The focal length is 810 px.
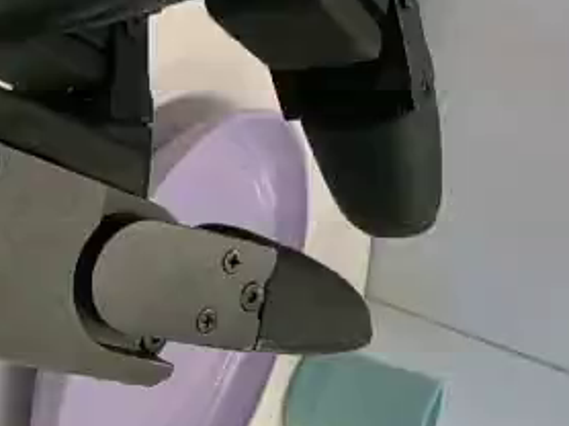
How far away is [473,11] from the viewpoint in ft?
1.755

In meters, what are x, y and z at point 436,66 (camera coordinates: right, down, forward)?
(0.108, -0.104, 0.563)

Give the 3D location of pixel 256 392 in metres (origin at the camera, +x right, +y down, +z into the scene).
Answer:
(-0.014, 0.093, 0.427)

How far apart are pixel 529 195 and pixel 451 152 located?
6.3 cm

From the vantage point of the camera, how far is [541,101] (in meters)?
0.538

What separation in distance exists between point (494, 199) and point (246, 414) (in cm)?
25.9

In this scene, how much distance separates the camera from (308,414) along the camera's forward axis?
55.4 cm

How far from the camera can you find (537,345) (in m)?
0.611

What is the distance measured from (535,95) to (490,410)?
0.265m

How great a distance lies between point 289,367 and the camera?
0.552 metres

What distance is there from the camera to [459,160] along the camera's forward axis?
58.3 cm

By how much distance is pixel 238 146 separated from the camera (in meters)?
0.353

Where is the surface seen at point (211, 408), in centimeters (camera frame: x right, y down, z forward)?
(-3.7, 9.9, 41.7)

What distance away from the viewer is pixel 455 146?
1.903 ft

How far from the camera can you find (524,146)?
0.556 metres
